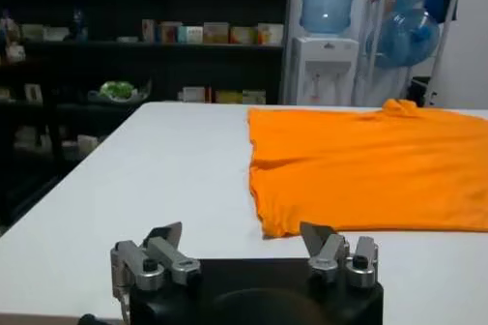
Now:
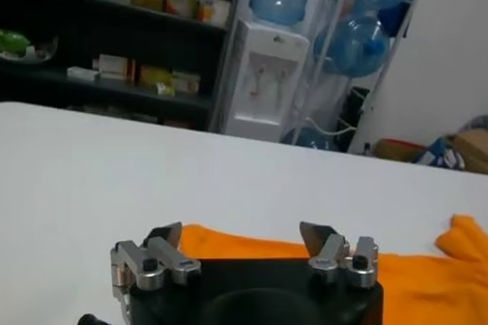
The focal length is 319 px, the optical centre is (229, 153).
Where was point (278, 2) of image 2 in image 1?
[325, 15]
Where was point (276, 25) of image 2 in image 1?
[326, 35]
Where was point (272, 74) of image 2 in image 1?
[328, 78]
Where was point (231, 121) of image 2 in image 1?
hidden
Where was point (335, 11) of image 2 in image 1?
[379, 11]
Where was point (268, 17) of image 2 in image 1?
[317, 30]
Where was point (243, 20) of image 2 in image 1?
[296, 37]
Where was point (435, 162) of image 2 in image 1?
out of view
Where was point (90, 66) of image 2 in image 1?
[176, 98]
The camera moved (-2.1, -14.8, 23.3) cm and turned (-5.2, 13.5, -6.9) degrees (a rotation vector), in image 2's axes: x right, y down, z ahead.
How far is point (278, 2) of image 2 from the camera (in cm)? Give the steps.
Match in image 1: (325, 15)
Lens distortion: small
Without the rotation = (325, 15) rotated by (5.2, -13.5, 6.9) degrees = (267, -5)
Disparity in x = 267 - 278 = -11 px
Pixels from centre = 267 - 229 = 38 px
Depth = (focal length · move right - pixels from centre · move ahead) / disparity = (319 · (-2.1) - 38 · 23.3) / (-11) = (-669.9 - 885.4) / (-11) = -1555.3 / (-11) = 141.4 cm
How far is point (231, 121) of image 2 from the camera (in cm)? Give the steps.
Match in image 1: hidden, so can't triangulate
Estimated depth ≈ 157.4 cm
